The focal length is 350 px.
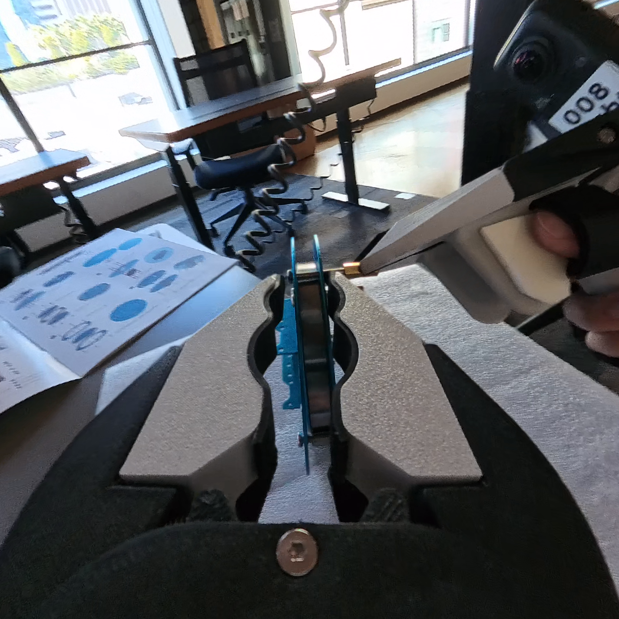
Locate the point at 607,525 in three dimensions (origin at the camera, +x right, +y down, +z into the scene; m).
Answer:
(0.129, 0.094, 0.153)

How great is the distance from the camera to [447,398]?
0.079 meters

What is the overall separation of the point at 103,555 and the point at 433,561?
47 mm

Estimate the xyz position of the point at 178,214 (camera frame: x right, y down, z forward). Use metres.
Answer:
(-1.090, -0.798, 2.917)

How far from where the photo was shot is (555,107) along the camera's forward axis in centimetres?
19.6

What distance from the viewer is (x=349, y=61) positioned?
4.075 meters

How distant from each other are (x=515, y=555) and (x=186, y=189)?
5.770 feet

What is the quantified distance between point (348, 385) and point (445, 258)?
0.370 ft

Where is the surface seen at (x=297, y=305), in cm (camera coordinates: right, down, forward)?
(-0.5, -0.2, 13.9)

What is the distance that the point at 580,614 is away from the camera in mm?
47

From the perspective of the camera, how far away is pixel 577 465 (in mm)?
173

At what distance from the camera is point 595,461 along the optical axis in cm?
17.4

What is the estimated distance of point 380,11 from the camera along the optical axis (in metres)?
4.027

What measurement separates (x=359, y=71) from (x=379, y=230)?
76.5 cm

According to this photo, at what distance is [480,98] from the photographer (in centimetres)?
47.5

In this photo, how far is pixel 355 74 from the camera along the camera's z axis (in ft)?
4.984
